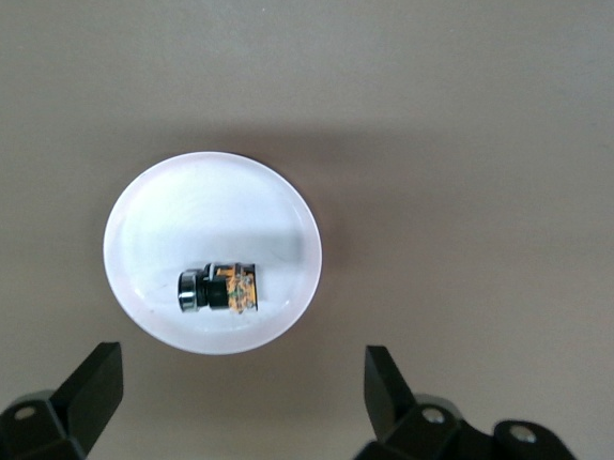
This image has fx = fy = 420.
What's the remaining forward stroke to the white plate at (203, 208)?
around 7.8in

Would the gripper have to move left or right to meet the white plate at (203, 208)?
left

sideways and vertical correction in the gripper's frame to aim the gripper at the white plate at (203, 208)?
left: 1.9in / up: 1.4in

